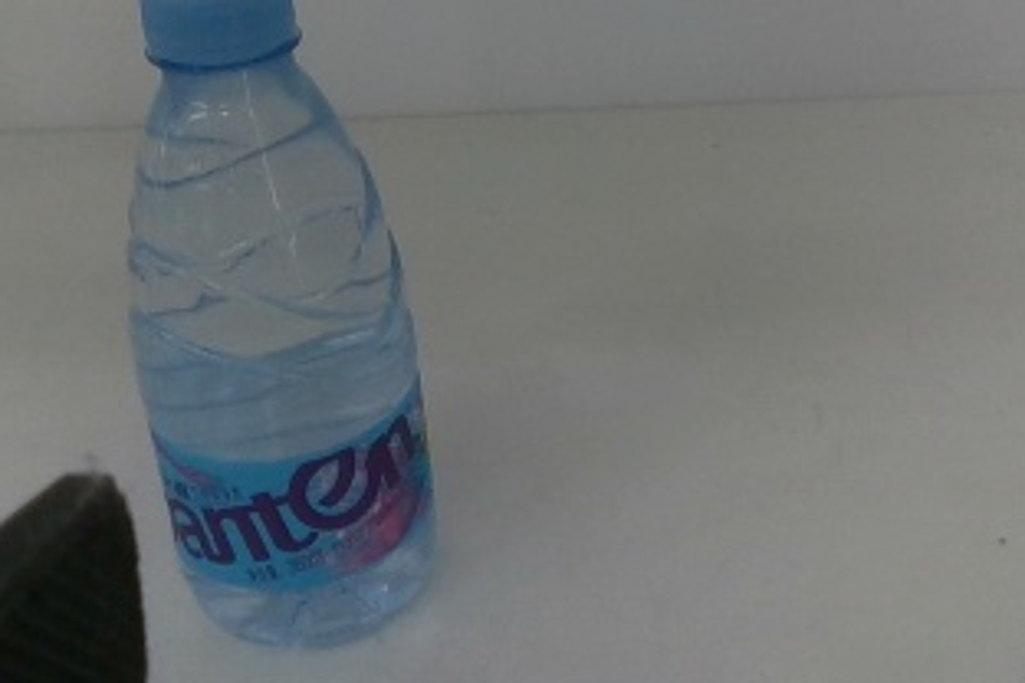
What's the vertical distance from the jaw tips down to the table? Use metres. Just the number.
0.177

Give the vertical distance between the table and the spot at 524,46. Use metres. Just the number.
0.033

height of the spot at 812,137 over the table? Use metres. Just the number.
0.000

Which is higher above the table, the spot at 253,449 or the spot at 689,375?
spot at 253,449

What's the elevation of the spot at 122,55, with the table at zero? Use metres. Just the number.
0.035

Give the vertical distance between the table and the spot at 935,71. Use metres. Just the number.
0.015

